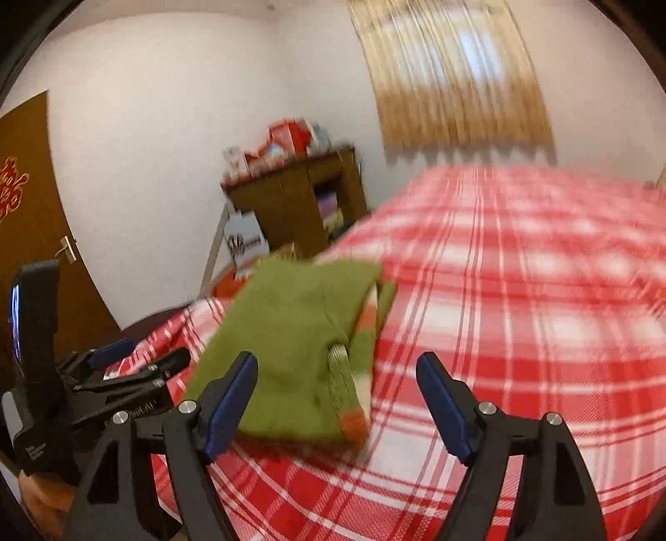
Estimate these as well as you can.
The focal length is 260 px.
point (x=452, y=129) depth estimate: 1.64 metres.
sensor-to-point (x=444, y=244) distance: 0.41 metres.
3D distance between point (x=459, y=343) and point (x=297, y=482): 0.19 metres.
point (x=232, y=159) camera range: 1.60 metres.
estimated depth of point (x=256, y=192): 1.64 metres.
